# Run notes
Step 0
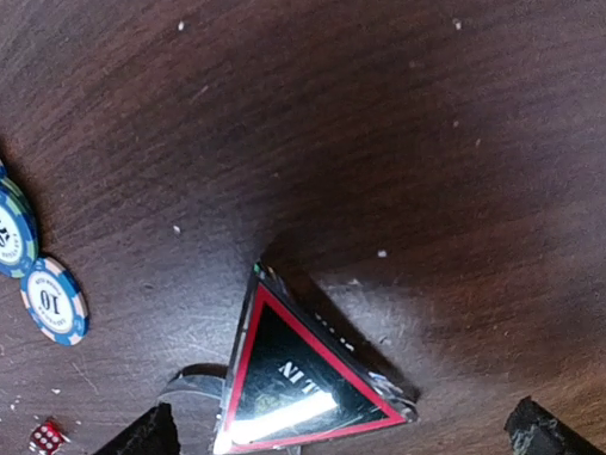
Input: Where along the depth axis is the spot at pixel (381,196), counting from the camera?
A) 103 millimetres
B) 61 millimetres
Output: A
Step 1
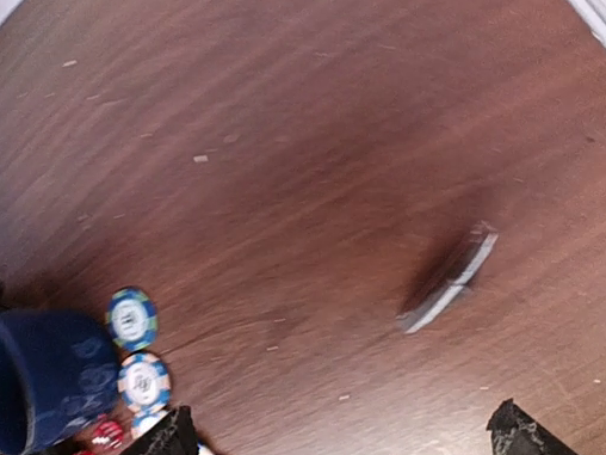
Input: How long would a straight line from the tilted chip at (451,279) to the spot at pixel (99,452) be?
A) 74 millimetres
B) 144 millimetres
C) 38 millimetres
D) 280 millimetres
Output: D
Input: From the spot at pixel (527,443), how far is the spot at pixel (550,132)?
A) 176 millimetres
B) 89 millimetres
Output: A
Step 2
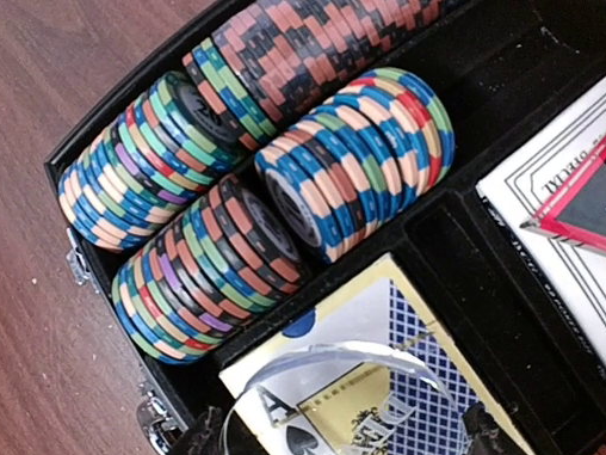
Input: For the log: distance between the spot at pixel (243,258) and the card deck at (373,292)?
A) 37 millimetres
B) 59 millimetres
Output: A
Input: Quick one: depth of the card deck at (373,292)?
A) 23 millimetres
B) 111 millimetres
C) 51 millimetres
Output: B
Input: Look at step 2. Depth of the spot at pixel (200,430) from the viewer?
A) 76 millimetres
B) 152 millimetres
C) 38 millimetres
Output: A
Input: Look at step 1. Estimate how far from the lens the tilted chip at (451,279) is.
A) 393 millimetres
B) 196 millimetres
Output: B
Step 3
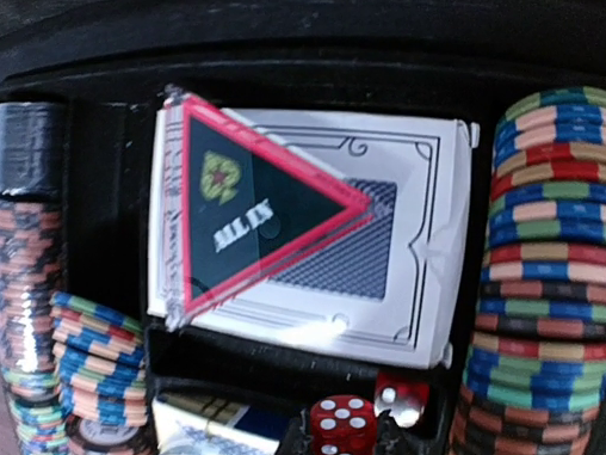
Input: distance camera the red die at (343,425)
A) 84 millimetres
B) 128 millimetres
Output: A
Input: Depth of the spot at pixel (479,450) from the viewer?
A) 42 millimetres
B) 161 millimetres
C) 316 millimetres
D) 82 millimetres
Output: D
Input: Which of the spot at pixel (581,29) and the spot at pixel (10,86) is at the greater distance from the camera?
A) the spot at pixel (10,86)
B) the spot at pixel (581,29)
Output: A
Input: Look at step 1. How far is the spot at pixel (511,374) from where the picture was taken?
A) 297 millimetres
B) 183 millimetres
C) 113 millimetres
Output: B
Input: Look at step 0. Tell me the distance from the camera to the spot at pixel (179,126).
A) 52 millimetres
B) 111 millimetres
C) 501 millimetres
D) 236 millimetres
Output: B
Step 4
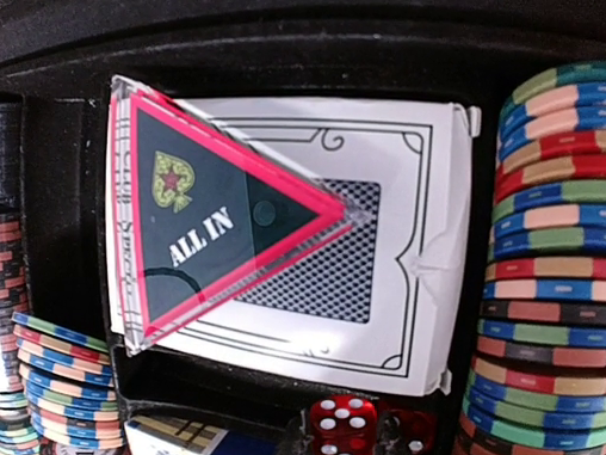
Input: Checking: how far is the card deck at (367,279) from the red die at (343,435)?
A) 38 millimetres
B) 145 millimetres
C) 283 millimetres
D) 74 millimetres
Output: A
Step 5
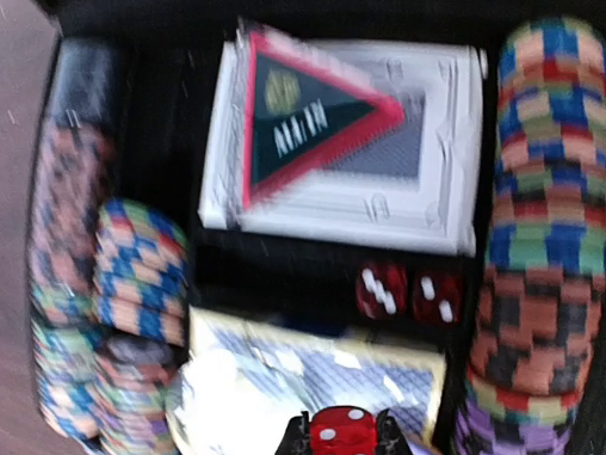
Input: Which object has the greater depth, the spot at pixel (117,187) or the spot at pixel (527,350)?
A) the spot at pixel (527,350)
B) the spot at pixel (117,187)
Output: B
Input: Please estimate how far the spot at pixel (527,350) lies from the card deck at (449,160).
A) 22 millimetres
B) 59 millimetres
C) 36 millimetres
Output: B
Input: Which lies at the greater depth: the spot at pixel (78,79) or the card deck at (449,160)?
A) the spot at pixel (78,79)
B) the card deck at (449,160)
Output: A
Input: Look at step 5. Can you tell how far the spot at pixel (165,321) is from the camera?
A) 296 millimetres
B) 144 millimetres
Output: B
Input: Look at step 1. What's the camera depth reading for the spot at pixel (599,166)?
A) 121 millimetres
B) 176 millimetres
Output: B
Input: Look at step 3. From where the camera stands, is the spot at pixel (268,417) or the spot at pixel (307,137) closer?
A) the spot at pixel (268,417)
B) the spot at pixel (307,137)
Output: B
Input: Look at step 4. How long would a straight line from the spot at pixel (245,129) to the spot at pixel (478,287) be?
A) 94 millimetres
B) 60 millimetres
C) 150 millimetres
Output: B
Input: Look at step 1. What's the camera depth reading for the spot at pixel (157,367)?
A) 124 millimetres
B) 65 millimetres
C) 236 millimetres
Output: C
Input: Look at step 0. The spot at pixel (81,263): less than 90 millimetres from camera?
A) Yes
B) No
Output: B
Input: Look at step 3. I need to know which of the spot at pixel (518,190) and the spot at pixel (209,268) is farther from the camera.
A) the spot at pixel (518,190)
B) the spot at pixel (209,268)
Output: B
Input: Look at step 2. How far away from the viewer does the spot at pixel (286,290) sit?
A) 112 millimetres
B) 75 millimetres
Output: A
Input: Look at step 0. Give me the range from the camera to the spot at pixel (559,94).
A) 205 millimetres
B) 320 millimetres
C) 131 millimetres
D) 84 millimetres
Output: D
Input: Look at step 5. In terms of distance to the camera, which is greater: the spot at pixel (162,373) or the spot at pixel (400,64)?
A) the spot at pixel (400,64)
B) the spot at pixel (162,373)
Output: B
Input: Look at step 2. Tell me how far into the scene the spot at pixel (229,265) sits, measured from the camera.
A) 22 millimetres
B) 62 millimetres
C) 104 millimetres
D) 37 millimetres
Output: C
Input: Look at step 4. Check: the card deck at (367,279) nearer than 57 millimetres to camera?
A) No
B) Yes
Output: A
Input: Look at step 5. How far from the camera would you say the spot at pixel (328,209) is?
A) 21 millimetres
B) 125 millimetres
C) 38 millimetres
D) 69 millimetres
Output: B
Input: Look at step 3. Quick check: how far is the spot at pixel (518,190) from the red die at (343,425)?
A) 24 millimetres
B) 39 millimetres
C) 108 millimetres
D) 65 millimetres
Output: D
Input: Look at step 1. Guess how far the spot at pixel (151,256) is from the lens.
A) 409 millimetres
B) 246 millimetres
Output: B
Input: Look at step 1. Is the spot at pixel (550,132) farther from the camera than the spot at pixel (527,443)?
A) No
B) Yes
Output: B
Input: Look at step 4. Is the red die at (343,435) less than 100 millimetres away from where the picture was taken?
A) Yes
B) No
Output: A
